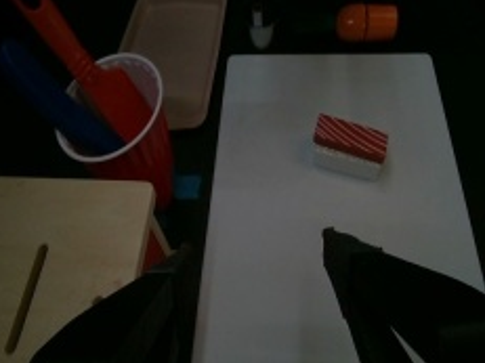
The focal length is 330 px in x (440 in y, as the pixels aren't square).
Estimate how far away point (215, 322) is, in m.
0.292
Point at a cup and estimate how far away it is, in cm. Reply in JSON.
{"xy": [150, 162], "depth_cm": 28.0}
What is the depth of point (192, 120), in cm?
37.8
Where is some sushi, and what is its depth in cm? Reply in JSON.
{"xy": [351, 145], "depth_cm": 31.5}
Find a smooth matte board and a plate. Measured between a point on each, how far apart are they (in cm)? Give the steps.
Smooth matte board: at (299, 286), depth ≈ 29.8 cm
Plate: at (171, 28), depth ≈ 45.1 cm
Gap in the image plane ≈ 28.2 cm
Depth gap = 45.1 − 29.8 = 15.3 cm
Distance = √(gap in the image plane² + depth gap²) = √(28.2² + 15.3²) = 32.1 cm
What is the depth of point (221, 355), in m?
0.280
